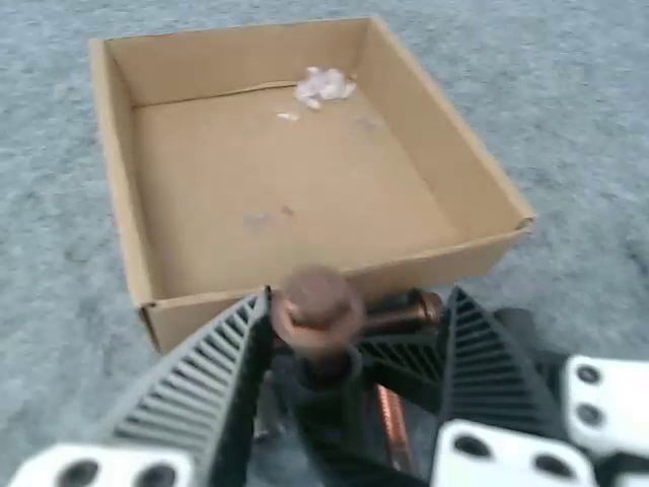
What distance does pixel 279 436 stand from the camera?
171mm

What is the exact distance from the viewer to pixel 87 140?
284 mm

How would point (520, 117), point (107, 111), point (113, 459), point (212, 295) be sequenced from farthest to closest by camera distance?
point (520, 117)
point (107, 111)
point (212, 295)
point (113, 459)

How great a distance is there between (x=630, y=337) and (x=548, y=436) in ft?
0.64

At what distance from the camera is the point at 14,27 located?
1.181 feet

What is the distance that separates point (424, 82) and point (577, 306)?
14.8 centimetres

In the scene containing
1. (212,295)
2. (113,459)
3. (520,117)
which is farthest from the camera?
(520,117)

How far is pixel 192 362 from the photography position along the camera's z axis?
0.324ft

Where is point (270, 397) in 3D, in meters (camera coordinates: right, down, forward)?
(-0.020, 0.056, 0.170)

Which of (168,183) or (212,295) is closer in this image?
(212,295)

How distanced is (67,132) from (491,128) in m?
0.28

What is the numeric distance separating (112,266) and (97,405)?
0.229ft

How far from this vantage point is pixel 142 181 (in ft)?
0.84

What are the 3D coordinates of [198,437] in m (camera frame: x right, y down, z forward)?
(-0.021, 0.033, 0.079)

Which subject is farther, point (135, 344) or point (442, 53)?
point (442, 53)

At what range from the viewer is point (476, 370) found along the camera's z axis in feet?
0.31

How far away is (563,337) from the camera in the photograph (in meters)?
0.23

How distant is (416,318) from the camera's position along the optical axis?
0.19m

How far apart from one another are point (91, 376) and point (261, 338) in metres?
0.11

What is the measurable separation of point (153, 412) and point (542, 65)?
414mm

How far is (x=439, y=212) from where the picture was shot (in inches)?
10.35

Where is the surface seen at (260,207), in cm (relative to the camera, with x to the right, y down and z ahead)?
(-3.5, -2.1, 25.2)

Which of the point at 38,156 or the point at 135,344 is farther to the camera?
the point at 38,156
